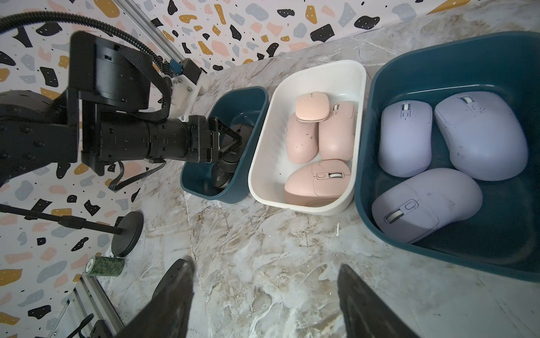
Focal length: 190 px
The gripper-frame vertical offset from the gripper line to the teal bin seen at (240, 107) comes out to 0.002 metres up.
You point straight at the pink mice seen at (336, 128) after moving 0.109 metres right and 0.007 metres up.
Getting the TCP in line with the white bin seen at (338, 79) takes 0.126 metres right and 0.069 metres up.
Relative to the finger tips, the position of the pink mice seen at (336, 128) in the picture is higher.
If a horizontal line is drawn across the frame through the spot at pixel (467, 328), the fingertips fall above it.
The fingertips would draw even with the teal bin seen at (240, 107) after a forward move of 0.429 metres.
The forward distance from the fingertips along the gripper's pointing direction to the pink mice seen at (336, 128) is 0.231 metres.
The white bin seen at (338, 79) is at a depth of 0.337 metres.
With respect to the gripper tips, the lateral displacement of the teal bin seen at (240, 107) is 0.068 metres left.
